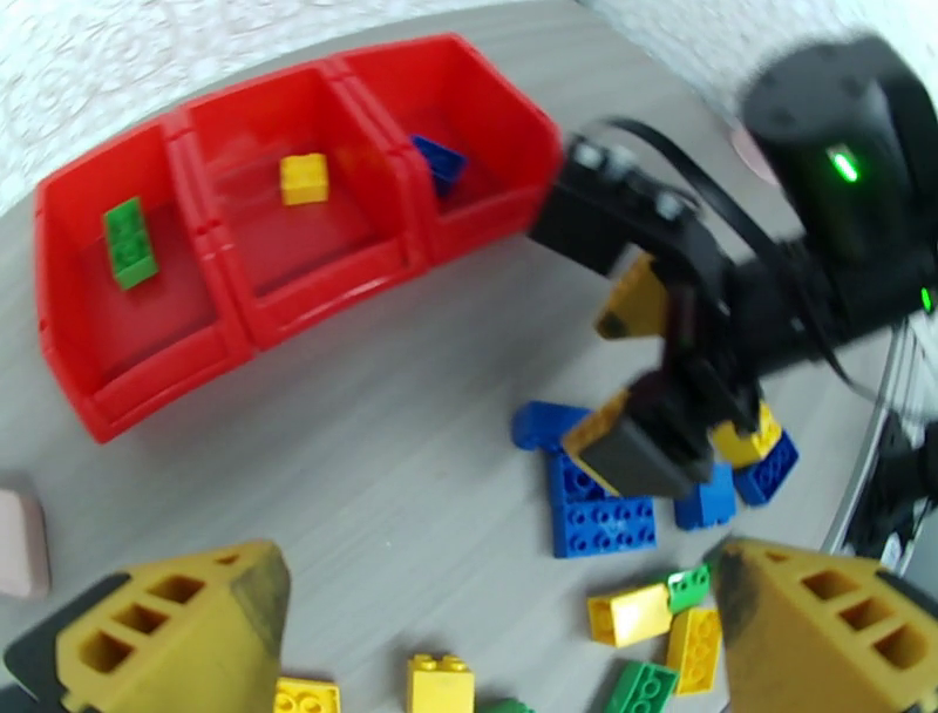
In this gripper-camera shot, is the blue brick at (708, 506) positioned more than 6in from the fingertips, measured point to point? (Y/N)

Y.

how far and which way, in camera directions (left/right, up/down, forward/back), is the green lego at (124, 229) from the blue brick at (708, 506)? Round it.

16in left / 7in up / 1in back.

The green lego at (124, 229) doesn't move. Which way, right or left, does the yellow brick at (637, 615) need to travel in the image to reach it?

Left.

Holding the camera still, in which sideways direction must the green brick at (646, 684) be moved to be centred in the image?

Left.

